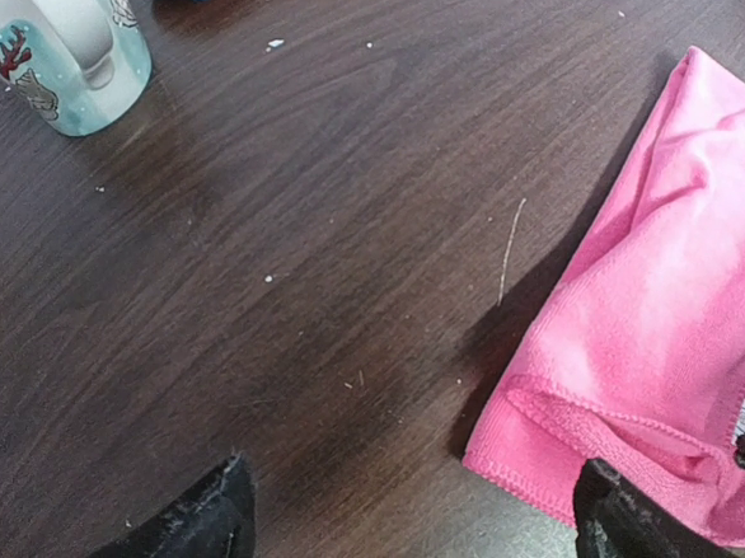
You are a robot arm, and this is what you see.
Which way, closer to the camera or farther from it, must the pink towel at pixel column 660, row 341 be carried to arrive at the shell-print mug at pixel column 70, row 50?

closer

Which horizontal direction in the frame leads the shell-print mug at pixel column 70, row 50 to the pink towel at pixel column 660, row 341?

right

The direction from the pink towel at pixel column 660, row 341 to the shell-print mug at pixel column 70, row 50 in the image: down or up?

up

